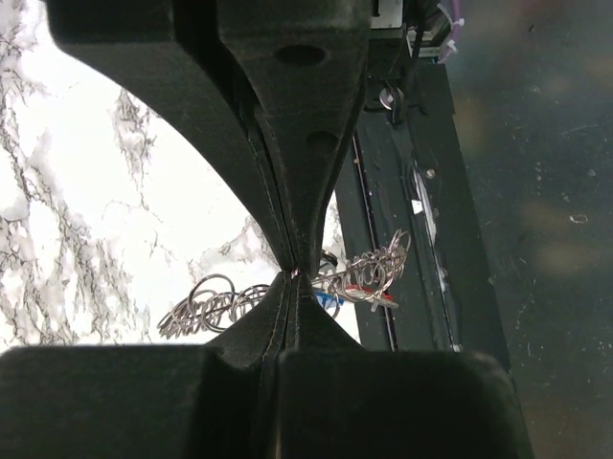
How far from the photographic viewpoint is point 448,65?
0.46m

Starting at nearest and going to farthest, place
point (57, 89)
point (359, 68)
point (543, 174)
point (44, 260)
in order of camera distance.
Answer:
1. point (359, 68)
2. point (44, 260)
3. point (57, 89)
4. point (543, 174)

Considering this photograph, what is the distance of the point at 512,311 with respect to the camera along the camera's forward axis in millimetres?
418

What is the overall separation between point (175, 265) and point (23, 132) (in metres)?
0.20

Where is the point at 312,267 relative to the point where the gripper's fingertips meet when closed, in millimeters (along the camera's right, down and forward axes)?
(8, -6, -2)

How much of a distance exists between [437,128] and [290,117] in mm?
410

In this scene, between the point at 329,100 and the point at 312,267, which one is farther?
the point at 312,267

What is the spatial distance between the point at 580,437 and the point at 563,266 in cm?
18.7

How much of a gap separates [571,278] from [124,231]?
1.633 ft

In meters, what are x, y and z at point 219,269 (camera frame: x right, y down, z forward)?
(-0.089, 0.035, 0.376)

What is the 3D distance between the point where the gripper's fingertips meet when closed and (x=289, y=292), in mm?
30

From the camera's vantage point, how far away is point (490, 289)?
418 mm

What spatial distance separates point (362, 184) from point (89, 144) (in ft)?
0.94

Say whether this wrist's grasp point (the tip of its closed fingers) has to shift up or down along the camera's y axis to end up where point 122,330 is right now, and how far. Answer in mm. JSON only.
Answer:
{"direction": "down", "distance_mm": 72}

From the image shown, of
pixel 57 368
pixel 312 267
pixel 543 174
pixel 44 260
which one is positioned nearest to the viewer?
pixel 57 368

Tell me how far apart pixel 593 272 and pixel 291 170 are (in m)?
0.49

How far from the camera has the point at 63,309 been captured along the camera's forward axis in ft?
1.14

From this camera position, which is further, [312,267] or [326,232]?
[326,232]

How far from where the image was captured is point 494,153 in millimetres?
448

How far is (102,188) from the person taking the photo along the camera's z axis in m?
0.37

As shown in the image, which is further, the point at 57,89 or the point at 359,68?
the point at 57,89

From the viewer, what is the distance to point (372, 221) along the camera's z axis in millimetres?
414

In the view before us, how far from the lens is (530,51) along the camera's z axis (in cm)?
48.3

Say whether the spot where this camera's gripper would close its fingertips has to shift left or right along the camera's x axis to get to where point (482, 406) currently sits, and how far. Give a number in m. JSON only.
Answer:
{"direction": "right", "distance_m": 0.021}

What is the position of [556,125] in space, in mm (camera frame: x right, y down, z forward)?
(314, -137, 470)

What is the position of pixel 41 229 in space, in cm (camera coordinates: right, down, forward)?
(-25.6, -0.4, 35.5)

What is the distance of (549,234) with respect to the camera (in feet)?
1.45
